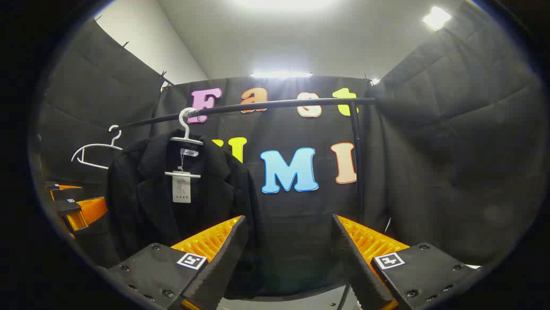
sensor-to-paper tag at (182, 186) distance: 39.1cm
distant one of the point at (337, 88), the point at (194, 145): the point at (337, 88)
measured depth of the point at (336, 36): 161.7cm
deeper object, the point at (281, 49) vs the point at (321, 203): the point at (281, 49)
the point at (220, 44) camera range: 179.7cm
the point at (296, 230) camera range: 91.2cm
